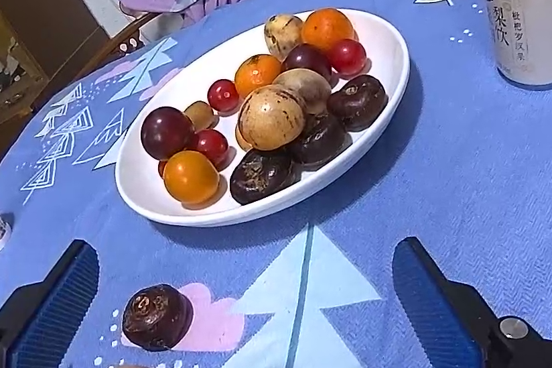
For horizontal centring in the image, the dark fruit seen at x=164, y=130 has to move to the right.
Going from the dark fruit seen at x=164, y=130 to the white plate seen at x=138, y=181 in camera left/right, up/down and forward/back terms: 0.028 m left, 0.041 m down and 0.031 m forward.
